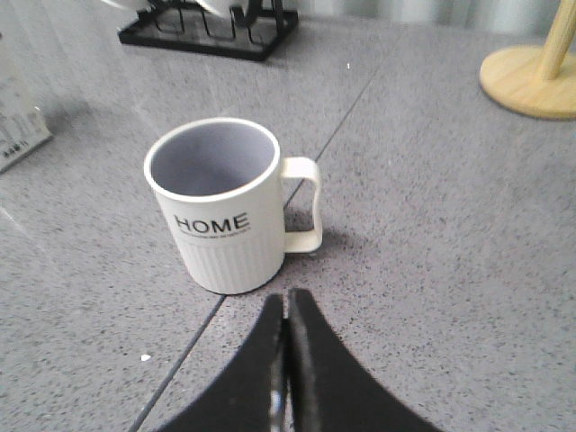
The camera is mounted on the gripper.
### In the real world, how wide is the cup near (214,171)?
9.9 cm.

